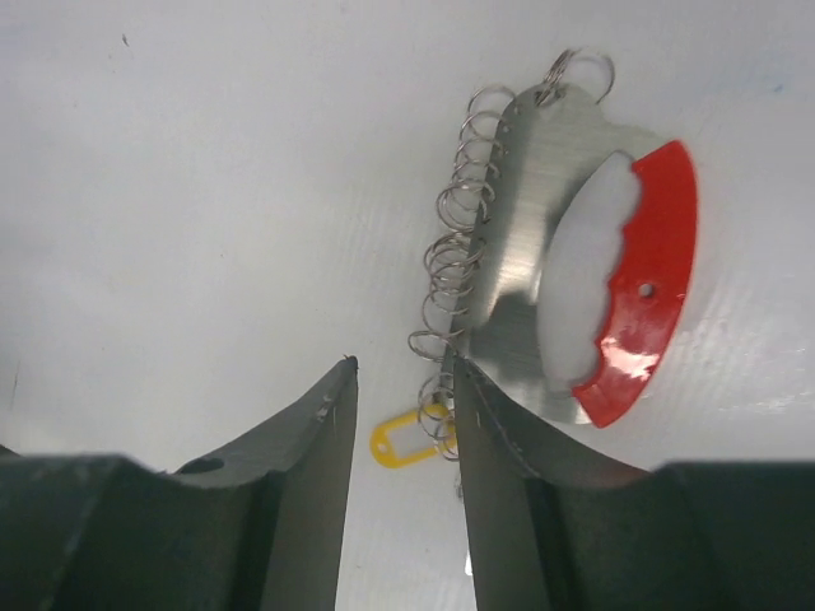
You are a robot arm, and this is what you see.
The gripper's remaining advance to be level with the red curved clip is 0.055 metres.
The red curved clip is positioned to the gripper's right.
